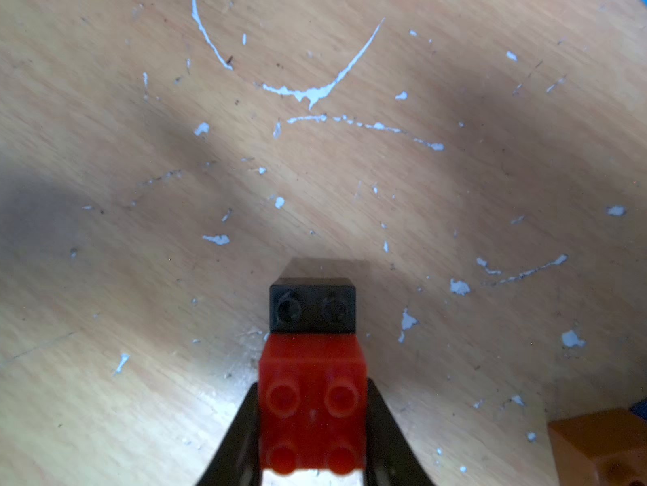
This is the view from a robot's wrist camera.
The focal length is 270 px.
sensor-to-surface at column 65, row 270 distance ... 4 inches.
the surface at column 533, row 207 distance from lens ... 5 inches.
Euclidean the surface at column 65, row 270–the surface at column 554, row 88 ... 9 inches.
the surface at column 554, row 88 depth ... 5 inches.
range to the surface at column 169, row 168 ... 5 inches.
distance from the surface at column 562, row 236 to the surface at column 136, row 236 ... 7 inches.
